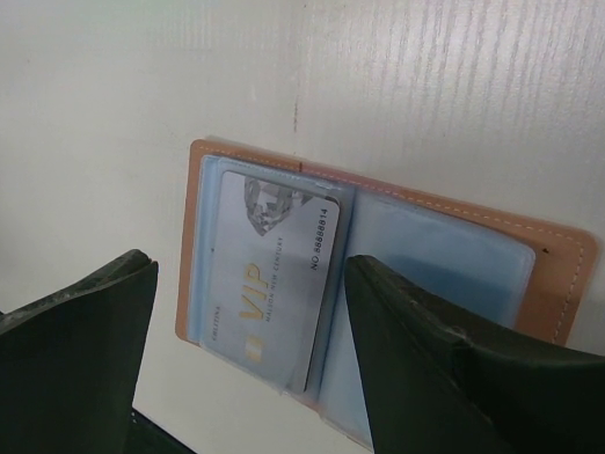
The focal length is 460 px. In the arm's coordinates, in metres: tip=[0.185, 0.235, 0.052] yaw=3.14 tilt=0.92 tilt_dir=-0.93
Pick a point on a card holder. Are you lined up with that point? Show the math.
Card holder: at (512, 269)
Where the gripper would land if it went straight down: (310, 244)
Error right in the image: about 0.069 m
Error up in the image: about 0.002 m
Image right, in the arm's axes = (cos(yaw), sin(yaw)) = (cos(3.14), sin(3.14)) = (-1.000, 0.002)
Image up, in the arm's axes = (-sin(yaw), cos(yaw)) = (-0.002, -1.000)
Move = error right * image right + error up * image up = 0.069 * (-1.000, 0.002) + 0.002 * (-0.002, -1.000) = (-0.069, -0.002) m
Goal = tip + move = (0.185, 0.235) + (-0.069, -0.002) = (0.116, 0.233) m
Distance to move = sqrt((-0.069)^2 + (-0.002)^2) = 0.069 m
Lined up (within 0.02 m)? 0.069 >= 0.02, so no
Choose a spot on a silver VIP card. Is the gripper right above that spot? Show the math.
Silver VIP card: at (271, 251)
Where the gripper would land if it went straight down: (310, 244)
Error right in the image: about -0.018 m
Error up in the image: about -0.006 m
Image right, in the arm's axes = (cos(yaw), sin(yaw)) = (cos(3.14), sin(3.14)) = (-1.000, 0.002)
Image up, in the arm's axes = (-sin(yaw), cos(yaw)) = (-0.002, -1.000)
Move = error right * image right + error up * image up = -0.018 * (-1.000, 0.002) + (-0.006) * (-0.002, -1.000) = (0.018, 0.006) m
Goal = tip + move = (0.185, 0.235) + (0.018, 0.006) = (0.203, 0.241) m
Distance to move = sqrt(0.018^2 + 0.006^2) = 0.019 m
Lined up (within 0.02 m)? 0.019 < 0.02, so yes
